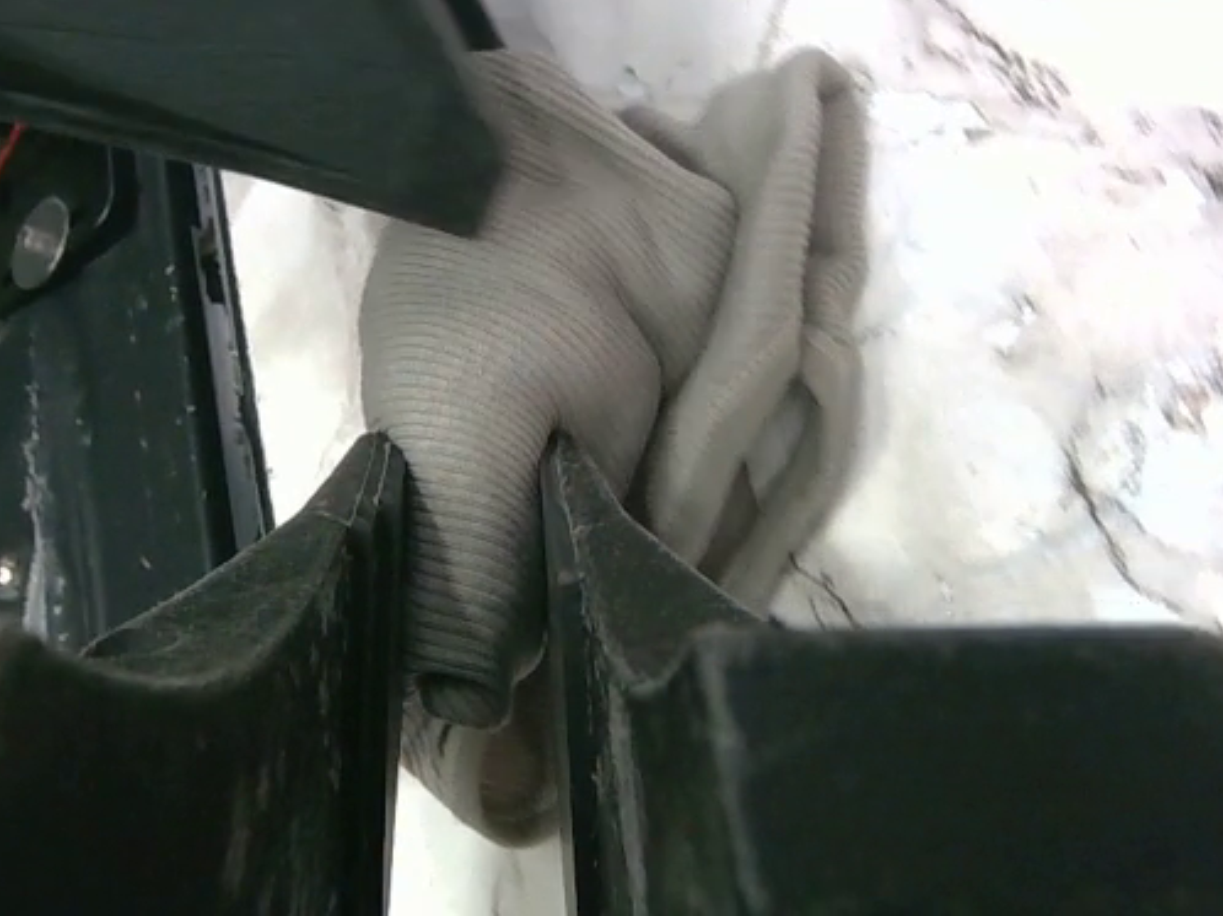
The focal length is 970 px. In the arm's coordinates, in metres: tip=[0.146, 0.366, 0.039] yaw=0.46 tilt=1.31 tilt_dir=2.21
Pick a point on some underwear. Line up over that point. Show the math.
Underwear: at (710, 300)
Spot straight below the gripper: (480, 459)
Error right in the image: about 0.034 m
Error up in the image: about 0.022 m
Image right, in the arm's axes = (cos(yaw), sin(yaw)) = (cos(0.46), sin(0.46)) = (0.896, 0.444)
Image up, in the arm's axes = (-sin(yaw), cos(yaw)) = (-0.444, 0.896)
Move = error right * image right + error up * image up = 0.034 * (0.896, 0.444) + 0.022 * (-0.444, 0.896) = (0.021, 0.035) m
Goal = tip + move = (0.146, 0.366) + (0.021, 0.035) = (0.167, 0.401) m
Distance to move = sqrt(0.021^2 + 0.035^2) = 0.041 m
Lined up to begin with (within 0.02 m)? 0.041 >= 0.02, so no
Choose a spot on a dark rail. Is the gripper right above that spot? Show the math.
Dark rail: at (94, 450)
Spot straight below the gripper: (480, 459)
Error right in the image: about -0.154 m
Error up in the image: about 0.033 m
Image right, in the arm's axes = (cos(yaw), sin(yaw)) = (cos(0.46), sin(0.46)) = (0.896, 0.444)
Image up, in the arm's axes = (-sin(yaw), cos(yaw)) = (-0.444, 0.896)
Move = error right * image right + error up * image up = -0.154 * (0.896, 0.444) + 0.033 * (-0.444, 0.896) = (-0.153, -0.039) m
Goal = tip + move = (0.146, 0.366) + (-0.153, -0.039) = (-0.007, 0.327) m
Distance to move = sqrt((-0.153)^2 + (-0.039)^2) = 0.158 m
Lined up (within 0.02 m)? 0.158 >= 0.02, so no
